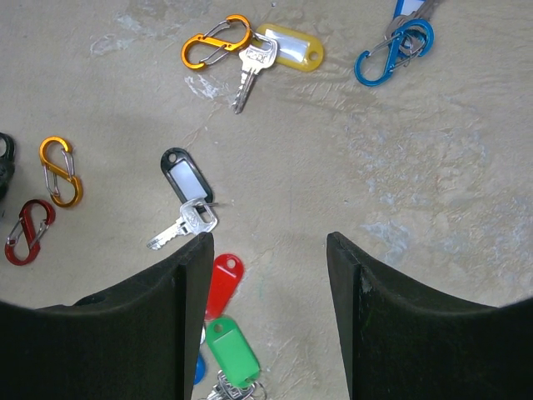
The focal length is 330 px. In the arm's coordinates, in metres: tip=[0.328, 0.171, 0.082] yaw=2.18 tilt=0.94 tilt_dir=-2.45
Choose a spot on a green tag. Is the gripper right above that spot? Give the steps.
Green tag: at (237, 362)
Where the gripper would land: (282, 232)
Error right in the picture ~ -0.030 m
Error up in the picture ~ -0.085 m
Picture right, in the arm's axes = (cos(yaw), sin(yaw)) = (cos(2.18), sin(2.18)) = (-0.572, 0.820)
Picture up, in the arm's axes = (-sin(yaw), cos(yaw)) = (-0.820, -0.572)
Move = error right * picture right + error up * picture up = -0.030 * (-0.572, 0.820) + (-0.085) * (-0.820, -0.572) = (0.087, 0.024) m
Goal = tip + move = (0.328, 0.171) + (0.087, 0.024) = (0.415, 0.195) m
Length of the move = sqrt(0.087**2 + 0.024**2) = 0.090 m
Lined up (within 0.02 m)? 0.090 >= 0.02, so no
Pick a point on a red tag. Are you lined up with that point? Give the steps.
Red tag: at (228, 268)
Where the gripper would land: (282, 232)
Error right in the picture ~ -0.036 m
Error up in the picture ~ -0.024 m
Picture right, in the arm's axes = (cos(yaw), sin(yaw)) = (cos(2.18), sin(2.18)) = (-0.572, 0.820)
Picture up, in the arm's axes = (-sin(yaw), cos(yaw)) = (-0.820, -0.572)
Move = error right * picture right + error up * picture up = -0.036 * (-0.572, 0.820) + (-0.024) * (-0.820, -0.572) = (0.040, -0.016) m
Goal = tip + move = (0.328, 0.171) + (0.040, -0.016) = (0.368, 0.155) m
Length of the move = sqrt(0.040**2 + (-0.016)**2) = 0.043 m
Lined up (within 0.02 m)? 0.043 >= 0.02, so no
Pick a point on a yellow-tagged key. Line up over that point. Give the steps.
Yellow-tagged key: at (301, 52)
Where the gripper would land: (282, 232)
Error right in the picture ~ 0.014 m
Error up in the picture ~ 0.118 m
Picture right, in the arm's axes = (cos(yaw), sin(yaw)) = (cos(2.18), sin(2.18)) = (-0.572, 0.820)
Picture up, in the arm's axes = (-sin(yaw), cos(yaw)) = (-0.820, -0.572)
Move = error right * picture right + error up * picture up = 0.014 * (-0.572, 0.820) + 0.118 * (-0.820, -0.572) = (-0.105, -0.056) m
Goal = tip + move = (0.328, 0.171) + (-0.105, -0.056) = (0.223, 0.115) m
Length of the move = sqrt((-0.105)**2 + (-0.056)**2) = 0.119 m
Lined up to begin with (within 0.02 m)? 0.119 >= 0.02, so no
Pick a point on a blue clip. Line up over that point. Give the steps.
Blue clip: at (400, 35)
Where the gripper would land: (282, 232)
Error right in the picture ~ 0.076 m
Error up in the picture ~ 0.121 m
Picture right, in the arm's axes = (cos(yaw), sin(yaw)) = (cos(2.18), sin(2.18)) = (-0.572, 0.820)
Picture up, in the arm's axes = (-sin(yaw), cos(yaw)) = (-0.820, -0.572)
Move = error right * picture right + error up * picture up = 0.076 * (-0.572, 0.820) + 0.121 * (-0.820, -0.572) = (-0.143, -0.007) m
Goal = tip + move = (0.328, 0.171) + (-0.143, -0.007) = (0.185, 0.164) m
Length of the move = sqrt((-0.143)**2 + (-0.007)**2) = 0.143 m
Lined up to begin with (within 0.02 m)? 0.143 >= 0.02, so no
